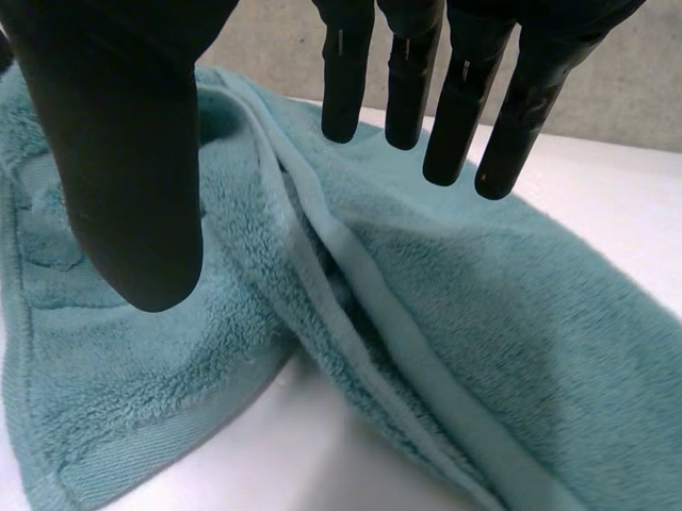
Relative to the camera, is the point at (291, 28) nearer than the point at (637, 125)? No.
Relative to the camera, is the point at (642, 39) nearer than the point at (258, 25)? Yes.
Relative to the camera, is the point at (269, 70) nearer than the point at (578, 164)? No.
So is the point at (635, 145) further from the camera than 40 centimeters, would you say? Yes.
